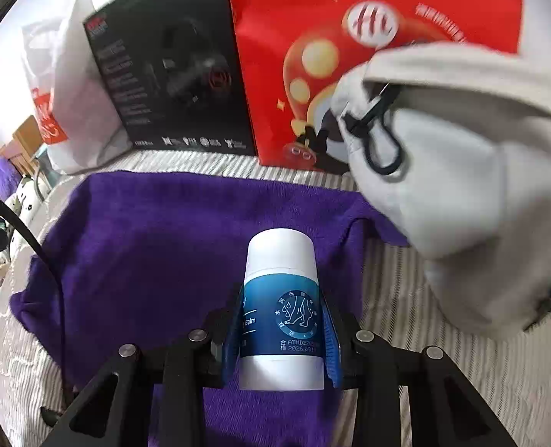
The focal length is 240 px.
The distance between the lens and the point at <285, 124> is 196 mm.
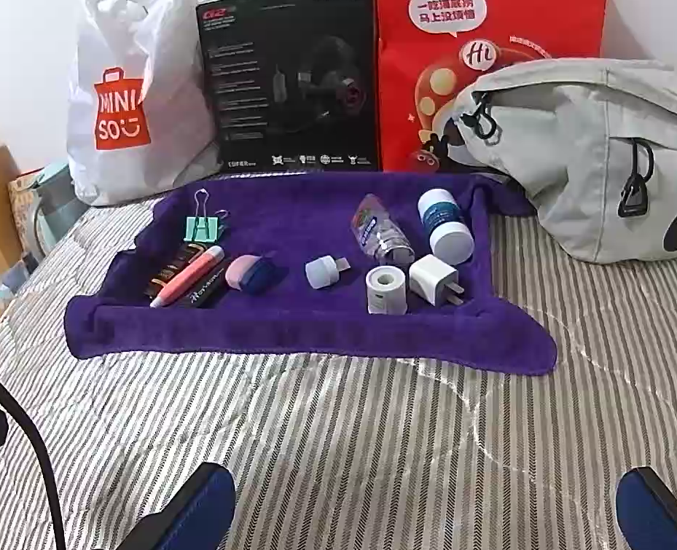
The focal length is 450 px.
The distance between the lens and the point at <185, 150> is 544 mm.
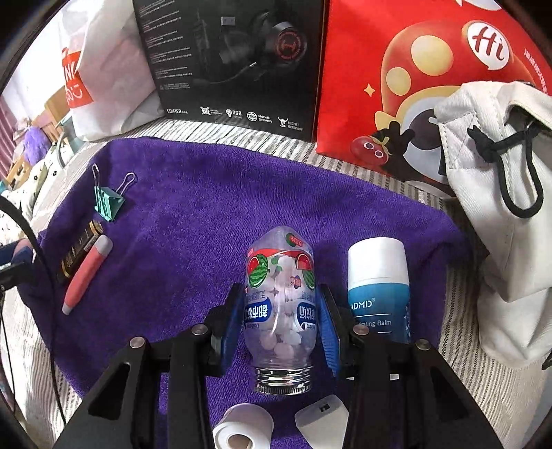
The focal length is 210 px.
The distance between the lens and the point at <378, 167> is 163 mm.
